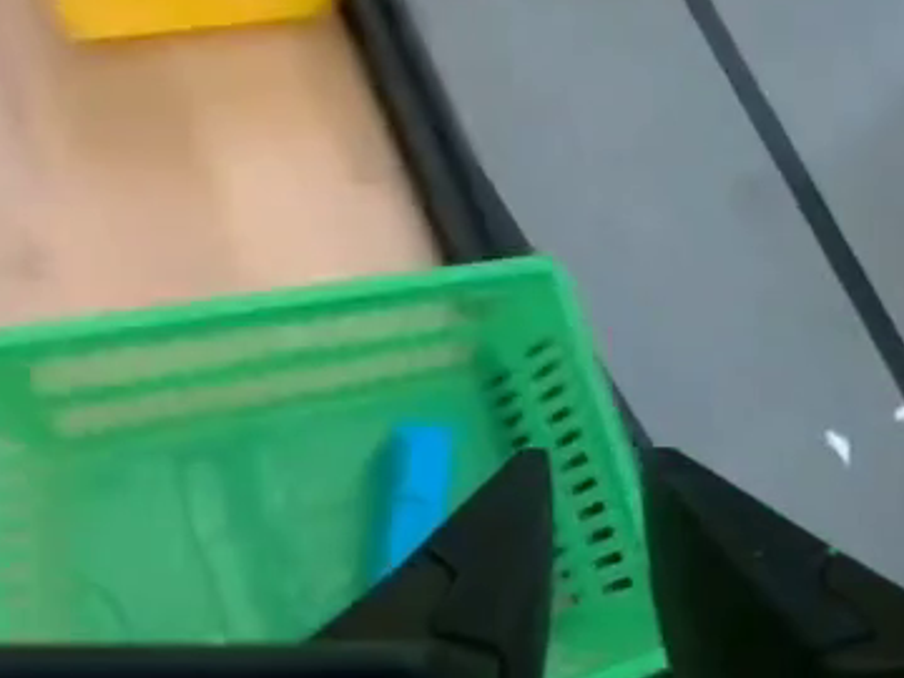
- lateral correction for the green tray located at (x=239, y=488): left: 8.5 centimetres
